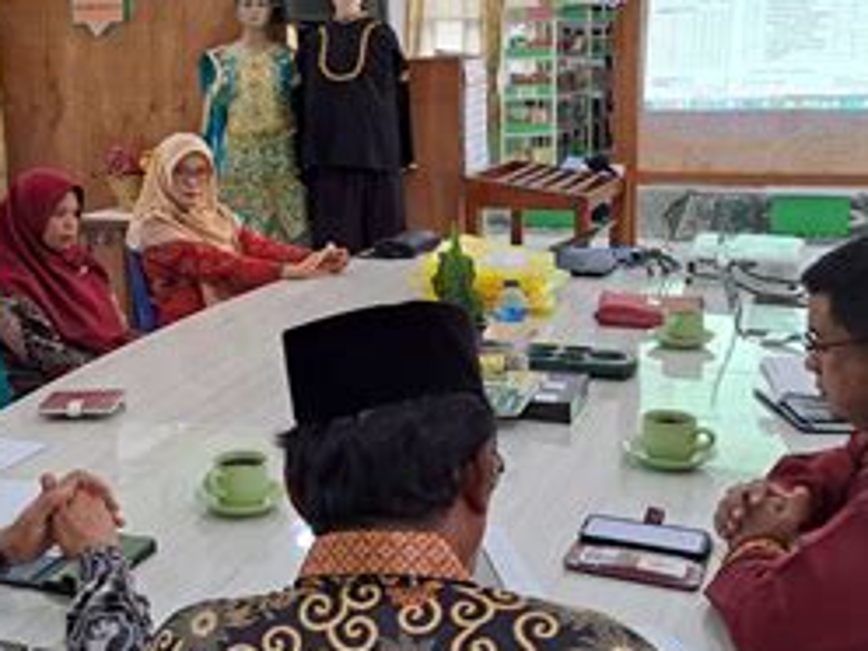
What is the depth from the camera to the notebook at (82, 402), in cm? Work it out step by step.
Opposite edges: (39, 403), (125, 403)
Real size parallel to the image plane ≈ 14.3 cm
Size in pixels = 125 - 39 = 86 px
Focal length ≈ 1210 px
Depth = focal length · real size / size in pixels = 1210 · 14.3 / 86 = 201.2 cm
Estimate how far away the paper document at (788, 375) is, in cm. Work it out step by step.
Opposite edges: (759, 376), (815, 376)
Real size parallel to the image plane ≈ 9.2 cm
Size in pixels = 815 - 759 = 56 px
Depth = focal length · real size / size in pixels = 1210 · 9.2 / 56 = 198.8 cm
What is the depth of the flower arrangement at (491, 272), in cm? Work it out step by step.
Opposite edges: (419, 258), (558, 291)
Real size parallel to the image plane ≈ 30.9 cm
Size in pixels = √((558 - 419)² + (291 - 258)²) = 143 px
Depth = focal length · real size / size in pixels = 1210 · 30.9 / 143 = 261.5 cm
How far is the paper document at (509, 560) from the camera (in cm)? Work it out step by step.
Opposite edges: (476, 570), (547, 592)
Real size parallel to the image plane ≈ 8.1 cm
Size in pixels = √((547 - 476)² + (592 - 570)²) = 74 px
Depth = focal length · real size / size in pixels = 1210 · 8.1 / 74 = 132.4 cm
